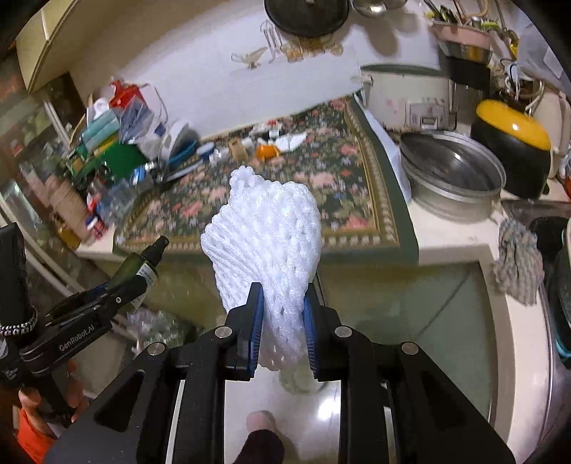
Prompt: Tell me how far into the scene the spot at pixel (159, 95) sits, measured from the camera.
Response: 663 mm

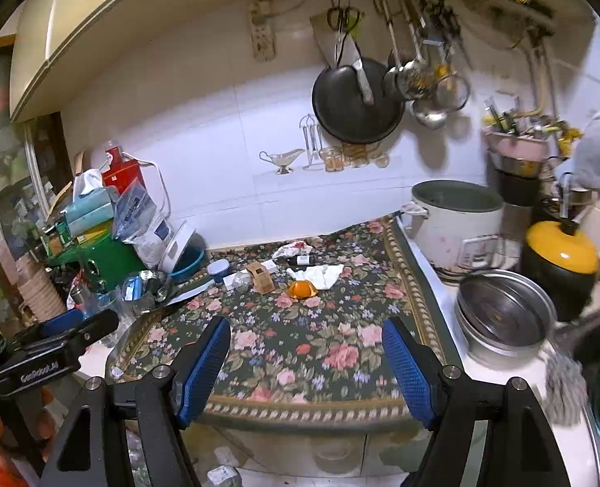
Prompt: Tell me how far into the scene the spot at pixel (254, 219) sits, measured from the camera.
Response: 792 mm

